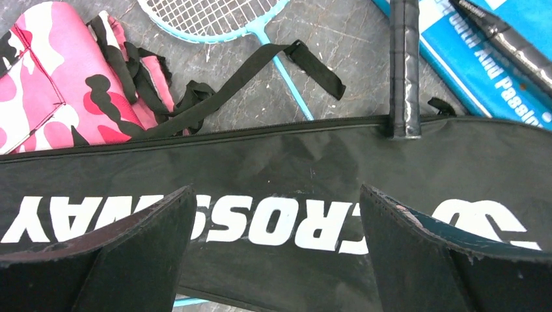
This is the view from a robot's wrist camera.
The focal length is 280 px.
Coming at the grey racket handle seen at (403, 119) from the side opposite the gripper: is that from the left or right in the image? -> right
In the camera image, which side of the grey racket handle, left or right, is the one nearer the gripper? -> left
